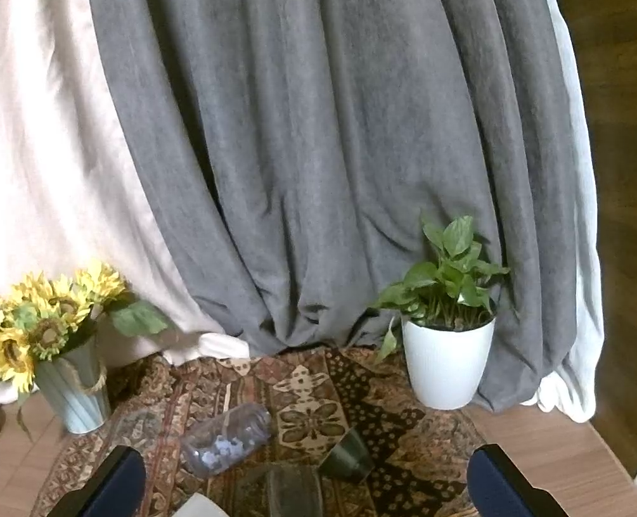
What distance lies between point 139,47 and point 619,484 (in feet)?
2.939

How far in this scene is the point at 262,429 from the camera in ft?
1.581

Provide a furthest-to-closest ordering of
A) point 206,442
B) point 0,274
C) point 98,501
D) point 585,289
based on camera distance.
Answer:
1. point 0,274
2. point 585,289
3. point 206,442
4. point 98,501

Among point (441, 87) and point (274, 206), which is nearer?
point (441, 87)

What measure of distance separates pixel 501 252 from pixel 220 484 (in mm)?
507

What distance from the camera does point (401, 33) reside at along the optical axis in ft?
1.490

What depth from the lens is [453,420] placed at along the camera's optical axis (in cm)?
52.1

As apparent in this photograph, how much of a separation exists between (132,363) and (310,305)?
1.222ft

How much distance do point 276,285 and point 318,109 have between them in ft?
0.944

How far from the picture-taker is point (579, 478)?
0.369m

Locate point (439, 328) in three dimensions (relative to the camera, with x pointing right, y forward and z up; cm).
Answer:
(16.3, 49.9, -8.9)

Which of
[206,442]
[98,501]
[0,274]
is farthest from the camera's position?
[0,274]

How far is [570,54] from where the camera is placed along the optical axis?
1.370 feet

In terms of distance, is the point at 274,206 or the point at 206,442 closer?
the point at 206,442

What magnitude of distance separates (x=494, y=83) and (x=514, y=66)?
0.195 feet

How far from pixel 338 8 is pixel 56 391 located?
743mm

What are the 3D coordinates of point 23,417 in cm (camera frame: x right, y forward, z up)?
(-60.2, 57.6, -29.1)

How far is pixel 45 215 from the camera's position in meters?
0.562

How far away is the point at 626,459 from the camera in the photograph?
0.364 metres

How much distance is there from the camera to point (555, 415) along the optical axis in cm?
49.6

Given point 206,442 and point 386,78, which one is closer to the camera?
point 206,442

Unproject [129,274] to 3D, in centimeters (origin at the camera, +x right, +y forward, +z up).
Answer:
(-31.6, 60.3, -1.6)

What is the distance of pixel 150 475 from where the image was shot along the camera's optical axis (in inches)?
17.55
